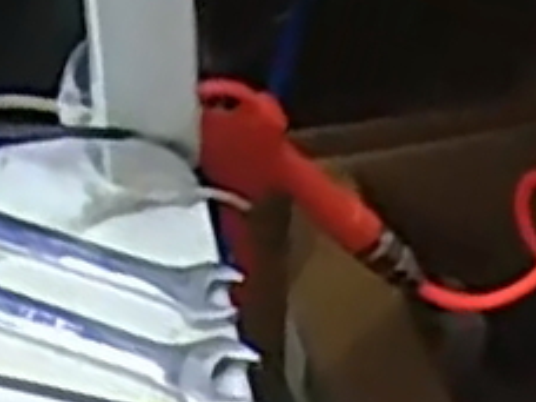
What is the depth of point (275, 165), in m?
0.741
